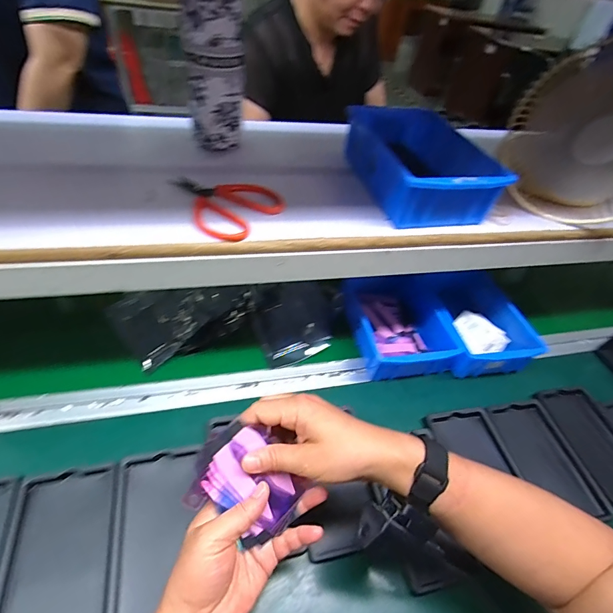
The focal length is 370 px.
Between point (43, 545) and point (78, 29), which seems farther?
point (78, 29)

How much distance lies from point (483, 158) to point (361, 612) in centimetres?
50.3

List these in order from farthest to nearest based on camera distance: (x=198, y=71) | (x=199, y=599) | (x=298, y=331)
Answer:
(x=298, y=331)
(x=198, y=71)
(x=199, y=599)

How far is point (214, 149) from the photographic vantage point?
489mm

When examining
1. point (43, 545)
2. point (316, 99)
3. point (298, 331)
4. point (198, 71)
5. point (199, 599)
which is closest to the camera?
point (199, 599)

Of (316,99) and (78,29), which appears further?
(316,99)

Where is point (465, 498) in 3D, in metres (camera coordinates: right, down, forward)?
(0.130, 0.157, 0.305)

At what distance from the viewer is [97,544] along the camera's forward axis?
0.36 m

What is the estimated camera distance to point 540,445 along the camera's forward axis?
0.51 meters

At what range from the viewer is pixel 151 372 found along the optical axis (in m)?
0.52

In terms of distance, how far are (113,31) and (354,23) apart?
2038mm

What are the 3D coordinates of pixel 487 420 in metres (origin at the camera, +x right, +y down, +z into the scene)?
(0.250, 0.157, 0.515)

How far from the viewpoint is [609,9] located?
2.270 feet

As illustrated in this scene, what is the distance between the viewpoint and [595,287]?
74.3 centimetres

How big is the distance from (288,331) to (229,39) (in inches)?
15.08

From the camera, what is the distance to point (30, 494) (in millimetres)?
384

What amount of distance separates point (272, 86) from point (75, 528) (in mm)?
910

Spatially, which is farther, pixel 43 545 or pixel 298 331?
pixel 298 331

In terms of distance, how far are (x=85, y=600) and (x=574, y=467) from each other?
0.57 meters

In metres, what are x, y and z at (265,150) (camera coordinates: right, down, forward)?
(-0.055, -0.209, 0.500)

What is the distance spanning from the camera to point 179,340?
1.739 feet

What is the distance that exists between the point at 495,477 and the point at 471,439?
19.6 cm

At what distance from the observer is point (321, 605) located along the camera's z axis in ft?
1.19
